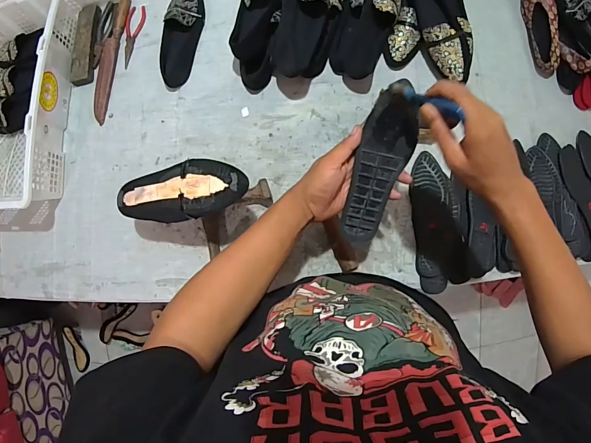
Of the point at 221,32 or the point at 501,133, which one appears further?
the point at 221,32

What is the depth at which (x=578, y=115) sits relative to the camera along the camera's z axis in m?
0.696

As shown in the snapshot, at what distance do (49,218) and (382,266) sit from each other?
0.719 metres

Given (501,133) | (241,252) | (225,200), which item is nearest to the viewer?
(501,133)

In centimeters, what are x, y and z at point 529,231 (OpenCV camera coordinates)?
(24.5, 1.2, 35.5)

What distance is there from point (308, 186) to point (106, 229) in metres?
0.487

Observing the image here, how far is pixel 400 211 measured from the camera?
0.721 m

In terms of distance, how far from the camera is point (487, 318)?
56.34 inches

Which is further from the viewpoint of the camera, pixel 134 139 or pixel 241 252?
pixel 134 139

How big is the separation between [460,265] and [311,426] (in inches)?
22.21

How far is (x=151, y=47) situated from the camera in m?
0.726

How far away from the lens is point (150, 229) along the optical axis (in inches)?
28.77

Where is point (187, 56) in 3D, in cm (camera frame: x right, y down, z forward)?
(-22.7, -33.2, 72.0)

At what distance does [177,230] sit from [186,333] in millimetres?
372

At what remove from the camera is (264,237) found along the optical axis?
0.466 m

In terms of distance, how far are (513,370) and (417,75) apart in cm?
130.8

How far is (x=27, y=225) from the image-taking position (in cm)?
73.9

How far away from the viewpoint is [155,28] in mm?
730

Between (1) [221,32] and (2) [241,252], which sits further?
(1) [221,32]

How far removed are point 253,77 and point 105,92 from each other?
0.332m

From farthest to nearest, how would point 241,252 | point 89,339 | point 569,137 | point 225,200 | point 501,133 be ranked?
point 89,339 > point 569,137 > point 225,200 > point 241,252 > point 501,133

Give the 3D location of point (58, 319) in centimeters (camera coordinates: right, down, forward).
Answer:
(-102.1, 42.5, 140.1)

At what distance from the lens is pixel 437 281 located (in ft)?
2.313
